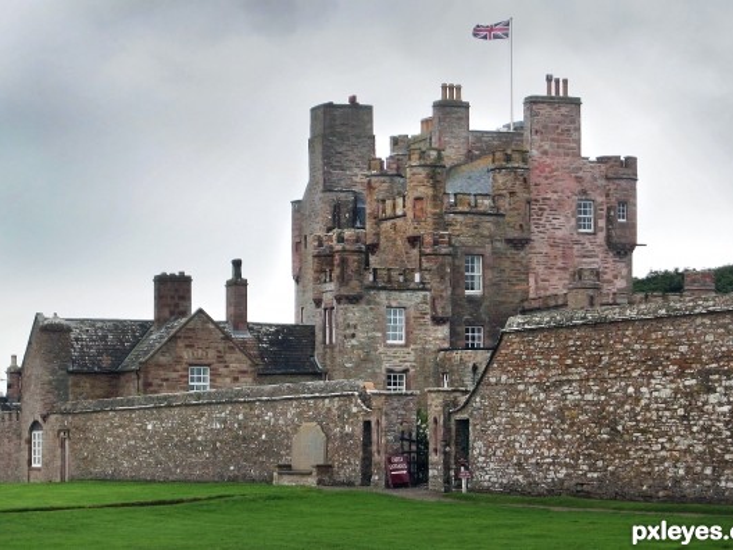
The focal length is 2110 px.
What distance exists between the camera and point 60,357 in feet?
248

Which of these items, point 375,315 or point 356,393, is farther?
point 375,315

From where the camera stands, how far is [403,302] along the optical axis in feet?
254

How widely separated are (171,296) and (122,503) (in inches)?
1101

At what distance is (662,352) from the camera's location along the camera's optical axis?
45831 millimetres

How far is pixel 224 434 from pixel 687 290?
23.3 metres

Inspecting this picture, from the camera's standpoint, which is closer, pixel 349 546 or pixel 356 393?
pixel 349 546

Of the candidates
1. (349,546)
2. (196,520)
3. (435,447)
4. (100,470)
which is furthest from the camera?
(100,470)

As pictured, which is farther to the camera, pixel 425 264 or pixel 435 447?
pixel 425 264

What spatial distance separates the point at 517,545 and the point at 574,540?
105 centimetres

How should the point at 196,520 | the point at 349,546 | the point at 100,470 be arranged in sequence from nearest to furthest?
the point at 349,546, the point at 196,520, the point at 100,470

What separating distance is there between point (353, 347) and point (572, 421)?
2829 cm

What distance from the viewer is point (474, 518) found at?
44308 millimetres

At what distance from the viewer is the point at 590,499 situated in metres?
47.8

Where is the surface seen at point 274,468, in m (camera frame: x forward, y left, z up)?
(59.26, 2.60, -5.45)

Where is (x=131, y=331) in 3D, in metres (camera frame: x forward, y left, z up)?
(78.02, 8.71, -2.08)

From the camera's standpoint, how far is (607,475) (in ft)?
156

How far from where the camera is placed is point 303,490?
5294cm

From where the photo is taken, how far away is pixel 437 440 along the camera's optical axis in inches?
2111

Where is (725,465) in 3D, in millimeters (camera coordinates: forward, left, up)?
(44204, -7531, -4006)

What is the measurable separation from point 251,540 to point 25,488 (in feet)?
76.7

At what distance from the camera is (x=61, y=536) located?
136 ft

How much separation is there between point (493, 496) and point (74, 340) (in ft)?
98.2
